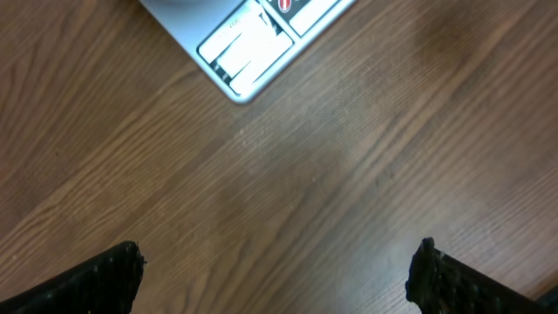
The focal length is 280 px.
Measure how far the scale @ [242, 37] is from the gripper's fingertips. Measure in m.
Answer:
It measures 0.203 metres.
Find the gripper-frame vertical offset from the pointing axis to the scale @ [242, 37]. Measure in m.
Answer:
It's 0.058 metres up in the gripper's frame.
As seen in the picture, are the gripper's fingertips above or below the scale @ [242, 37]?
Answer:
The gripper's fingertips appear below the scale @ [242, 37] in the picture.
